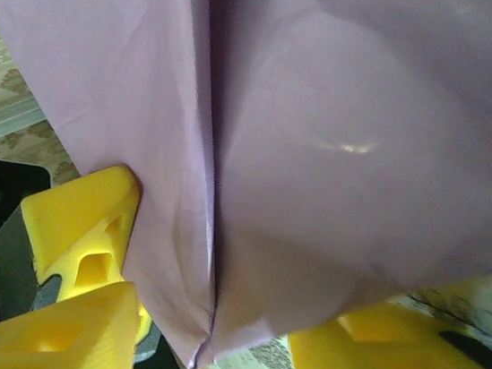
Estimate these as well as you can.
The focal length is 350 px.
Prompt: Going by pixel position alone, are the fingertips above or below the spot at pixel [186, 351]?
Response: Above.

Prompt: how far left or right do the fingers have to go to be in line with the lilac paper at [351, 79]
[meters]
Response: Right 0.023 meters.

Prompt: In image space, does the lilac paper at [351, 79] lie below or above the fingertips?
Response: Above.

